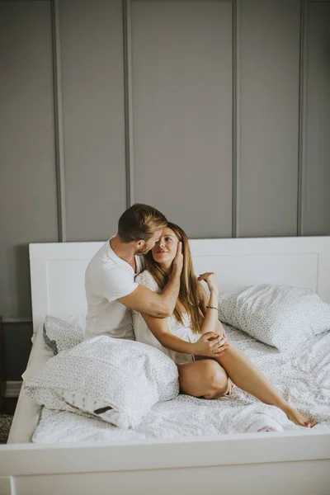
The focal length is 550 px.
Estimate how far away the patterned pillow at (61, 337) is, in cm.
277.0
